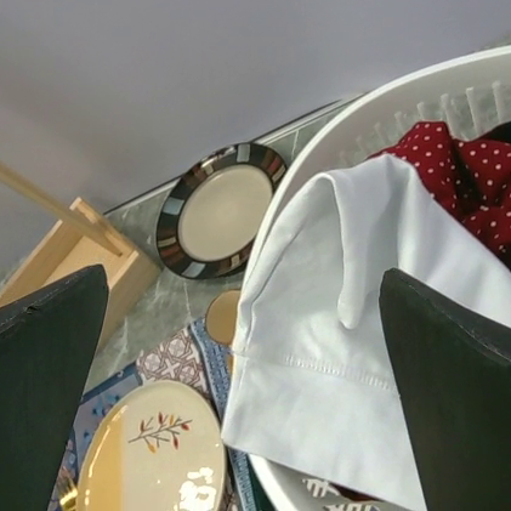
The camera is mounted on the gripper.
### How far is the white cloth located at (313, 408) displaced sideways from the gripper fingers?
Right by 44 mm

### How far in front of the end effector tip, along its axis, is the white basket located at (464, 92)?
About 285 mm

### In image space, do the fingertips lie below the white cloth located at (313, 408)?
No

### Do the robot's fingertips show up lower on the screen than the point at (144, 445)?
No

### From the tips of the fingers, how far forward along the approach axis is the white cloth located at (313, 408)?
About 29 mm

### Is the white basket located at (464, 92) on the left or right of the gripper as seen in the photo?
Right

